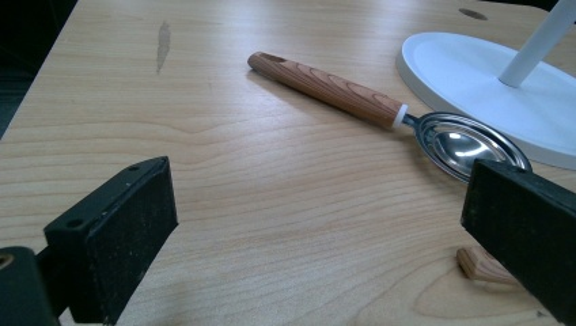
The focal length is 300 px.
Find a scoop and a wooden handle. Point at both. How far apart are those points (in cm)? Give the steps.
Scoop: pixel (457, 139), depth ≈ 19.2 cm
Wooden handle: pixel (355, 98), depth ≈ 20.0 cm
Difference across the image ≈ 7.1 cm
Depth difference = 20.0 - 19.2 = 0.8 cm
Total distance = √(difference across the image² + depth difference²) = √(7.1² + 0.8²) = 7.1 cm
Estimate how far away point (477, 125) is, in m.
0.20
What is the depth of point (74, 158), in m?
0.14
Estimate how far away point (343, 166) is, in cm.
17.3
